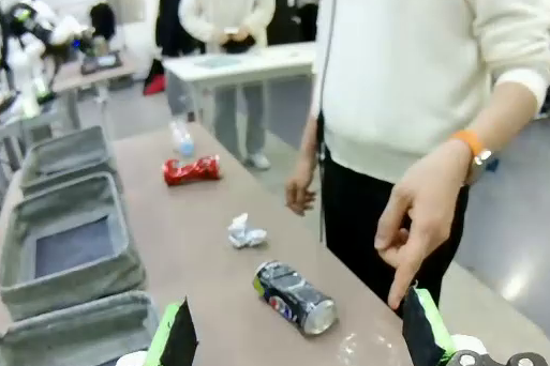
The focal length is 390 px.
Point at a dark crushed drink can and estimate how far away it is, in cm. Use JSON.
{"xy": [282, 287], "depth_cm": 48.6}
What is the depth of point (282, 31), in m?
6.284
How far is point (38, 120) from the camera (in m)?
2.010
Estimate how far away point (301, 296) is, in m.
0.464
